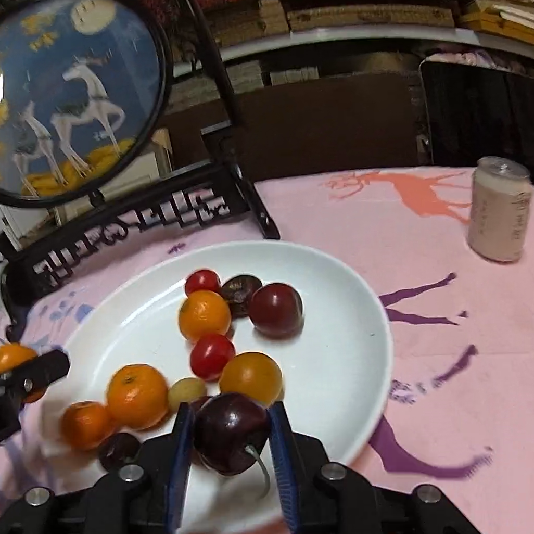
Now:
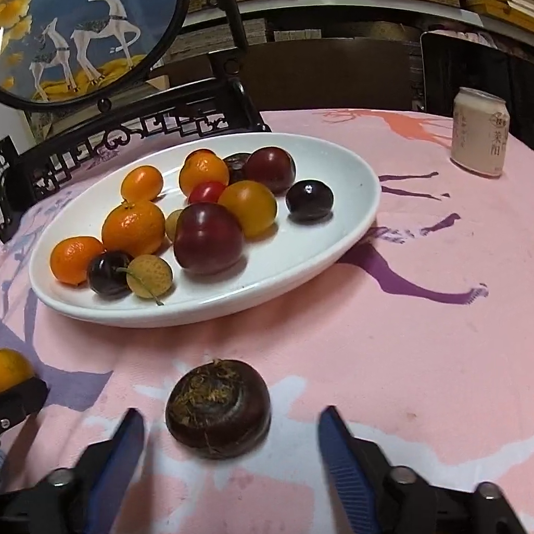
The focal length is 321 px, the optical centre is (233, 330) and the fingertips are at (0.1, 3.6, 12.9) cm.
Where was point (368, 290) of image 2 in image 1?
[370, 471]
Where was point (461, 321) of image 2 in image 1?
[459, 501]
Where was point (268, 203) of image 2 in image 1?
[271, 380]
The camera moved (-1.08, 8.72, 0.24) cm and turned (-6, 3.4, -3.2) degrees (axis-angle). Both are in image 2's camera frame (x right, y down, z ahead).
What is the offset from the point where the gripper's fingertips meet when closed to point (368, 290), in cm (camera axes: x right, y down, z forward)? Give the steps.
Same point in image 1: (370, 471)
Lens distortion: too large to triangulate
Depth by eye ≈ 16.2 cm
Right of the camera ≈ 7.3 cm
Down from the camera ≈ -2.2 cm
Offset = (right, down, depth) − fingertips = (7.3, -2.2, 16.2) − (0.1, 3.6, 12.9) = (7.2, -5.8, 3.3) cm
Would the fingertips close on that exact spot? no
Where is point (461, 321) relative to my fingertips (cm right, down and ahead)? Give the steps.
Same point in image 1: (459, 501)
Lens distortion: too large to triangulate
Depth by eye ≈ 13.3 cm
Right of the camera ≈ 11.6 cm
Down from the camera ≈ -0.4 cm
Offset = (right, down, depth) − fingertips = (11.6, -0.4, 13.3) − (0.1, 3.6, 12.9) = (11.5, -4.0, 0.4) cm
Would the fingertips close on that exact spot? no
